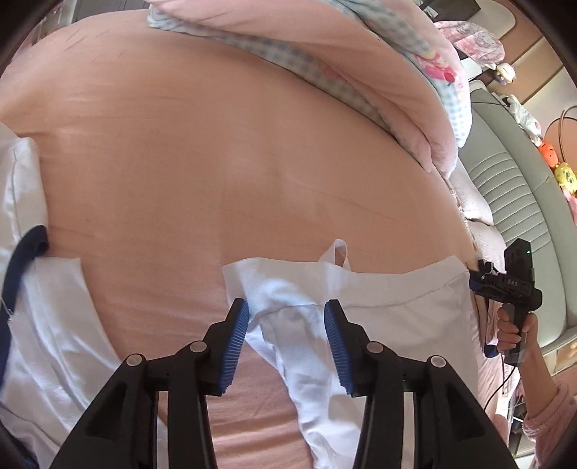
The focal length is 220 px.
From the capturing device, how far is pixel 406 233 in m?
0.238

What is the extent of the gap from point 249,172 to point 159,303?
109 mm

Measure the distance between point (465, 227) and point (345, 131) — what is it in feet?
1.636

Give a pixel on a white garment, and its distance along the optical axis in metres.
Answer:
(379, 299), 0.154 metres

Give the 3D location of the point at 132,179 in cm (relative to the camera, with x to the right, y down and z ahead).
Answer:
(-9.4, -4.1, 10.9)

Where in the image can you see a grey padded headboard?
(515, 188)

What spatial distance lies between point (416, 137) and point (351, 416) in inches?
23.51

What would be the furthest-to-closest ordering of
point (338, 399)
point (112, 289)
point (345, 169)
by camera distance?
point (345, 169) → point (338, 399) → point (112, 289)

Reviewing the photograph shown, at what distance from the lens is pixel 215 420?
79 mm

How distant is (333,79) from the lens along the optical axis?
378 millimetres

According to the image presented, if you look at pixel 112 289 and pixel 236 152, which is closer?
pixel 112 289

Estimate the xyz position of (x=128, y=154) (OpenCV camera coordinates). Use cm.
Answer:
(-10.5, -6.1, 11.2)

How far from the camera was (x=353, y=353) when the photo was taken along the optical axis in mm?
67

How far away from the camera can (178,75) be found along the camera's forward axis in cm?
17.2

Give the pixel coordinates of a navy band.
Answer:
(13, 274)

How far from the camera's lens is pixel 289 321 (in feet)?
0.384

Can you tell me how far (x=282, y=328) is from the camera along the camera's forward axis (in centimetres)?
11.4

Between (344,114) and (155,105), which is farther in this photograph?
(344,114)

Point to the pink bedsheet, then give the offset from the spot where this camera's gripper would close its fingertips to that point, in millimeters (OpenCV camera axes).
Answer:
(216, 162), offset (-48, -94, 14)

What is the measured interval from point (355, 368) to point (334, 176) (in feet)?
0.610

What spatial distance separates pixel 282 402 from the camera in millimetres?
98
